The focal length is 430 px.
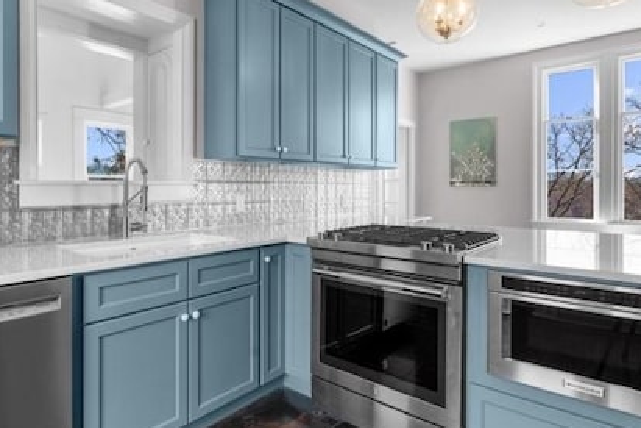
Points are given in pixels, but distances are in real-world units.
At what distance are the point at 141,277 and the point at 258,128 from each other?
131 centimetres

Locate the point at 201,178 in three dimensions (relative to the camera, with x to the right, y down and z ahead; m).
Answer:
(-0.79, -0.23, 2.73)

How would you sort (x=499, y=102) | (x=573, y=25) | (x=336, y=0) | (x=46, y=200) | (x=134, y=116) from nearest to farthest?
(x=46, y=200) < (x=134, y=116) < (x=336, y=0) < (x=573, y=25) < (x=499, y=102)

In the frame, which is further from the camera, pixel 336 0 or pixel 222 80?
pixel 336 0

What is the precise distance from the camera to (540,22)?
15.7ft

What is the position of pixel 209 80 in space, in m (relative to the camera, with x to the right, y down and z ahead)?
(-0.72, -0.86, 2.64)

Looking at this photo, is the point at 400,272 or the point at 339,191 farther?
the point at 339,191

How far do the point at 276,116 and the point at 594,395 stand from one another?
2.16 metres

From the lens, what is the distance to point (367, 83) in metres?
3.74

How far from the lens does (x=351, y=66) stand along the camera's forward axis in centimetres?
352

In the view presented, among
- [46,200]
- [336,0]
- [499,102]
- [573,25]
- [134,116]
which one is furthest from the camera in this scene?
[499,102]

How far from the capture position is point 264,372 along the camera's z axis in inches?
92.1

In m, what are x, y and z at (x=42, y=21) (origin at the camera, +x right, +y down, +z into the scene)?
(-1.36, -0.94, 1.93)

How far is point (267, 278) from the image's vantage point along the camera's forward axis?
7.73 ft

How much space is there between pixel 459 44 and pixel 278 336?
4604mm

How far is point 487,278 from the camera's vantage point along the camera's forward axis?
1.79 meters

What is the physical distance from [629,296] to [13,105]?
2.30 m

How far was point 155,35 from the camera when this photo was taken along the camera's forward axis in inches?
97.1

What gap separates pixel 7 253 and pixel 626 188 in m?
6.07

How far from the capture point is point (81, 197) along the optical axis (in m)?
2.06

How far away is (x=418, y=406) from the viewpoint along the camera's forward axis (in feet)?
6.48

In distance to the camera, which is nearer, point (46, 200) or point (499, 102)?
point (46, 200)

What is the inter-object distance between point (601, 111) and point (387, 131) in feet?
9.98
